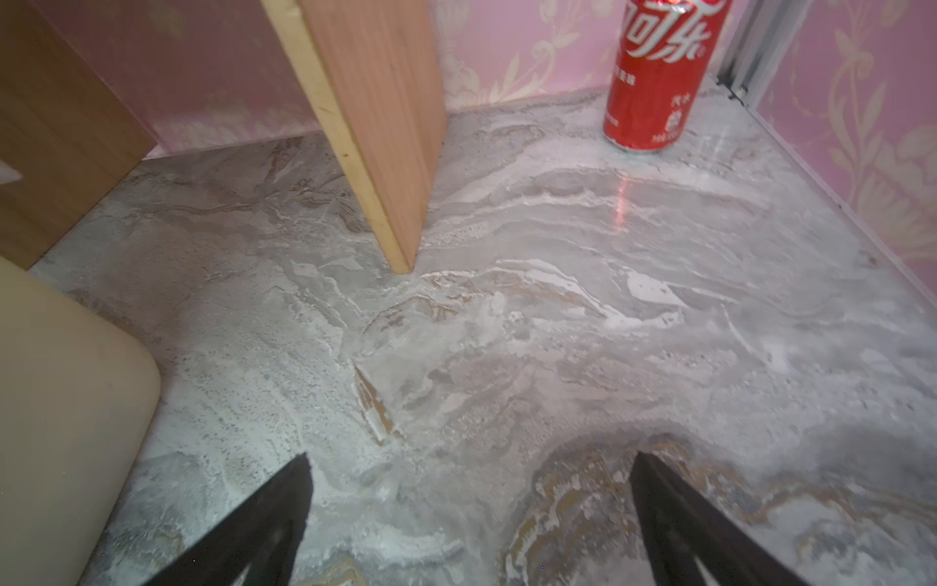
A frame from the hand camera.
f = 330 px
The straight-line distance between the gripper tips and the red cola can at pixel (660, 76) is 27.9 centimeters.
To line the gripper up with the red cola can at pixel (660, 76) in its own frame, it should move 13.7 centimeters right and 10.9 centimeters up.
